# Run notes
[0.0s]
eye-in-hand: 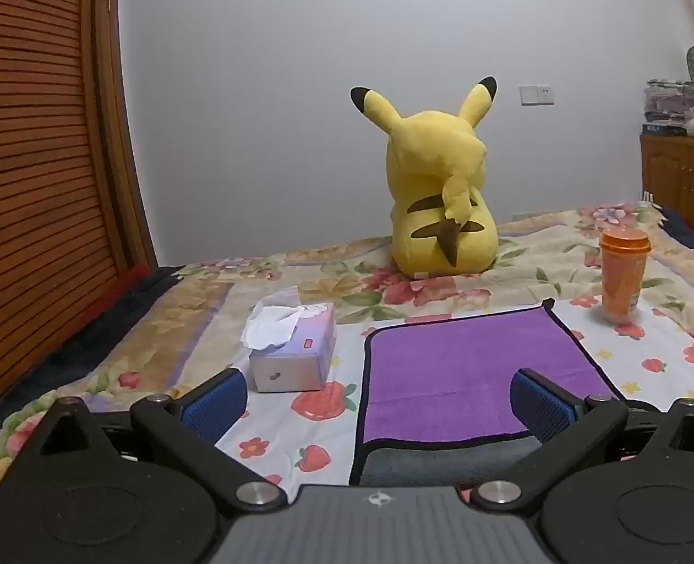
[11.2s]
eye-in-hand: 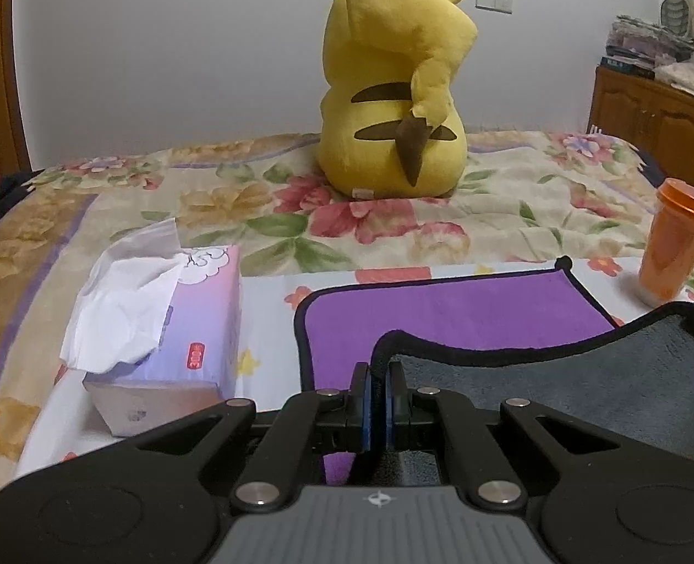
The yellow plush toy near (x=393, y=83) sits 1.7 feet from the camera.
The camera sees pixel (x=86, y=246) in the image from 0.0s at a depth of 2.5 feet.
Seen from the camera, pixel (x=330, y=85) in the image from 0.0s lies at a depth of 5.3 feet.
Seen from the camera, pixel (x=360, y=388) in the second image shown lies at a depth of 0.4 feet.
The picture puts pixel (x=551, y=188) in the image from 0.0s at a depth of 5.6 feet.
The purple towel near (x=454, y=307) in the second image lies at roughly 1.1 feet from the camera.
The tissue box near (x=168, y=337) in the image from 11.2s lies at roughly 0.8 feet from the camera.
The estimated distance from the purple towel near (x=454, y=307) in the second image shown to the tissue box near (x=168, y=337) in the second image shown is 0.8 feet.
